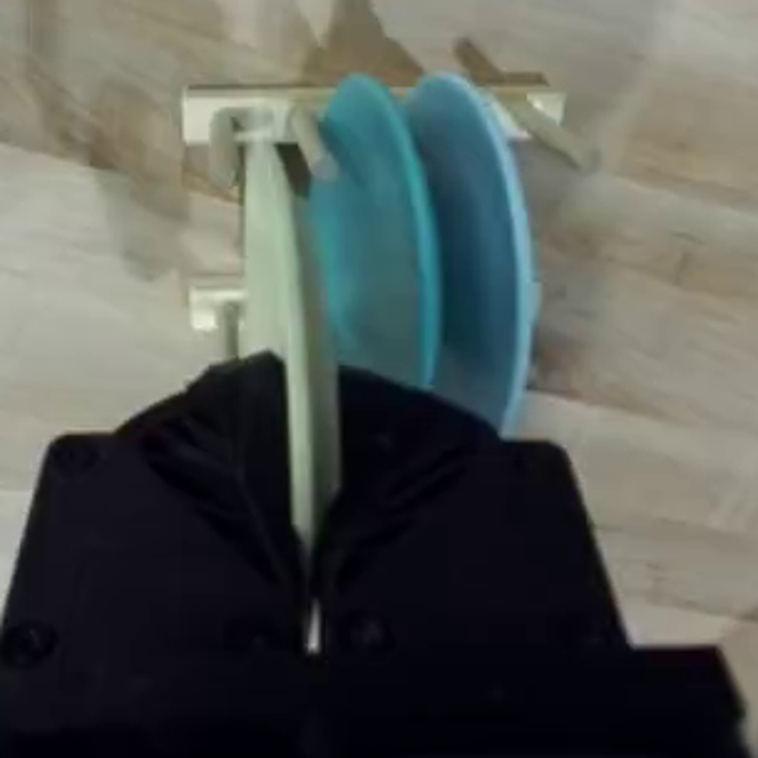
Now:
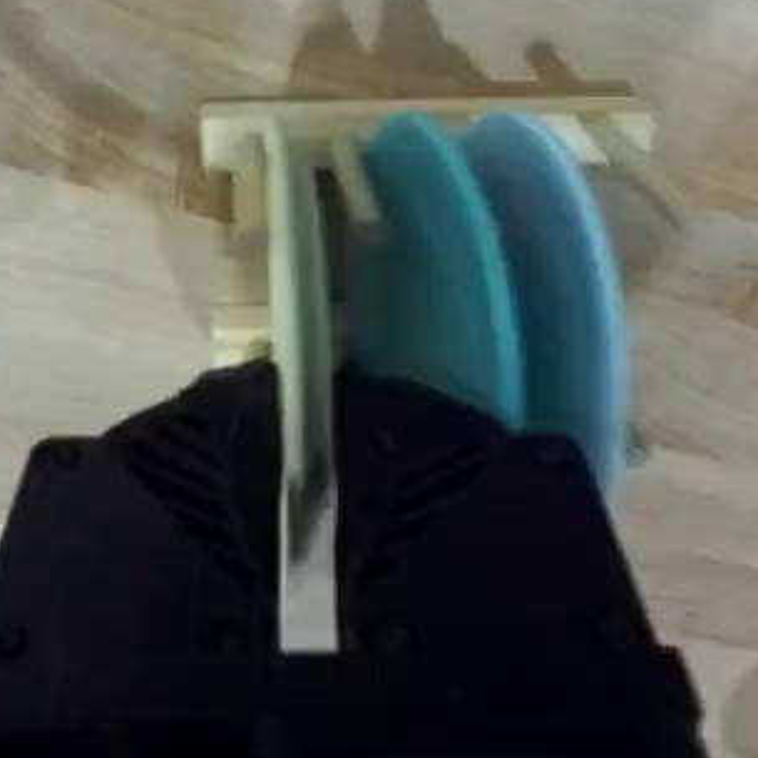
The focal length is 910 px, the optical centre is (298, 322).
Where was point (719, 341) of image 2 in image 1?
[660, 306]
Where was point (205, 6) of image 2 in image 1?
[207, 11]
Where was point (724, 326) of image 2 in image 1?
[663, 292]
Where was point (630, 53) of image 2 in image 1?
[563, 47]
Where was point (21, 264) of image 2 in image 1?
[46, 241]
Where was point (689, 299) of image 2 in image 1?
[631, 266]
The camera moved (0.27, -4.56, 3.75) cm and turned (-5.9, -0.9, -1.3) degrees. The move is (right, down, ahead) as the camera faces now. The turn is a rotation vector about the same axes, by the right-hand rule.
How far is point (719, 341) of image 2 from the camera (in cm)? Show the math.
Match in image 1: (660, 306)
Lens distortion: small
Without the rotation = (660, 306) rotated by (5.9, 0.9, 1.3) degrees = (681, 220)
Shift in y = 220 - 341 = -121 px
Pixels from centre = 220 - 322 = -102 px
Depth = (focal length * move down - pixels from centre * move ahead) / shift = (910 * (-4.56) - (-102) * 3.75) / (-121) = (-4149.6 - (-382.5)) / (-121) = -3767.1 / (-121) = 31.1 cm
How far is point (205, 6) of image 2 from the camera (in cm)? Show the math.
Match in image 1: (207, 11)
Lens distortion: small
Without the rotation = (207, 11) rotated by (5.9, 0.9, 1.3) degrees = (226, -99)
Shift in y = -99 - 6 = -105 px
Pixels from centre = -99 - 322 = -421 px
Depth = (focal length * move down - pixels from centre * move ahead) / shift = (910 * (-4.56) - (-421) * 3.75) / (-105) = (-4149.6 - (-1578.75)) / (-105) = -2570.85 / (-105) = 24.5 cm
